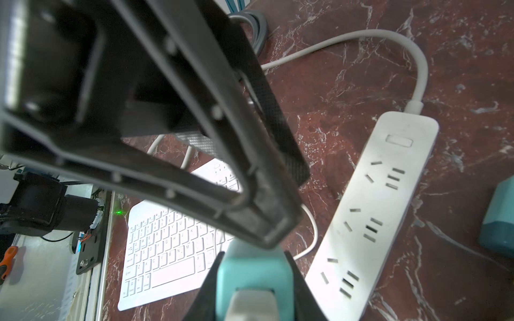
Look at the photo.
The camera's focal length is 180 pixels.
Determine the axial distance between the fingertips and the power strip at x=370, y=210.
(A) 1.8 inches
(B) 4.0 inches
A
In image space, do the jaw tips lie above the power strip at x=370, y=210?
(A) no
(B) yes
A
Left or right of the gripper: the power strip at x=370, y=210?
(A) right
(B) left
A
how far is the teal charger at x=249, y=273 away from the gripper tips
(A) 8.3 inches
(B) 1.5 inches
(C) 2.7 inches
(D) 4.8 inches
B
